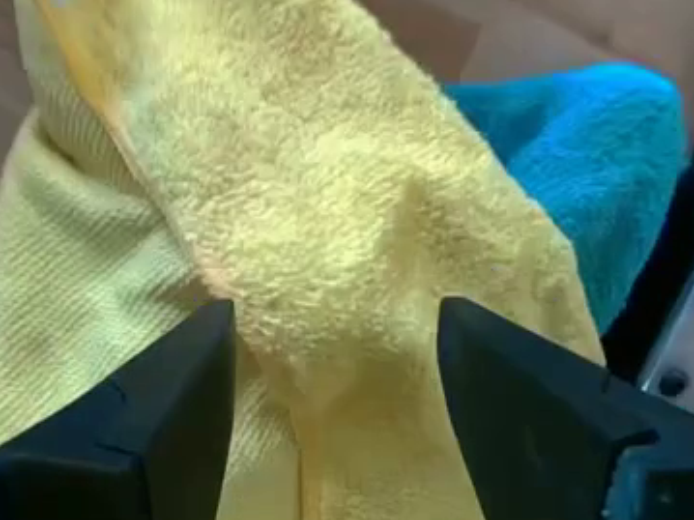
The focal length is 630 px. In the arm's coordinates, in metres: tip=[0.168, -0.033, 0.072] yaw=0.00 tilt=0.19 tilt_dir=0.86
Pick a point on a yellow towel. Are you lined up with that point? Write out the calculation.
Yellow towel: at (319, 203)
Going straight down, the gripper lands at: (319, 274)
Offset right in the picture ≈ 0.001 m
Offset up in the picture ≈ 0.014 m
Picture right, in the arm's axes = (cos(yaw), sin(yaw)) = (cos(0.00), sin(0.00)) = (1.000, 0.000)
Picture up, in the arm's axes = (-sin(yaw), cos(yaw)) = (0.000, 1.000)
Move = offset right * picture right + offset up * picture up = 0.001 * (1.000, 0.000) + 0.014 * (0.000, 1.000) = (0.001, 0.014) m
New position = tip + move = (0.168, -0.033) + (0.001, 0.014) = (0.169, -0.019) m
Distance to move = sqrt(0.001^2 + 0.014^2) = 0.014 m
Lined up (within 0.02 m)? 0.014 < 0.02, so yes
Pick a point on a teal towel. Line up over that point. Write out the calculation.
Teal towel: at (580, 128)
Going straight down, the gripper lands at: (319, 274)
Offset right in the picture ≈ 0.080 m
Offset up in the picture ≈ 0.029 m
Picture right, in the arm's axes = (cos(yaw), sin(yaw)) = (cos(0.00), sin(0.00)) = (1.000, 0.000)
Picture up, in the arm's axes = (-sin(yaw), cos(yaw)) = (0.000, 1.000)
Move = offset right * picture right + offset up * picture up = 0.080 * (1.000, 0.000) + 0.029 * (0.000, 1.000) = (0.080, 0.029) m
New position = tip + move = (0.168, -0.033) + (0.080, 0.029) = (0.248, -0.004) m
Distance to move = sqrt(0.080^2 + 0.029^2) = 0.085 m
Lined up before moving (within 0.02 m)? 0.085 >= 0.02, so no
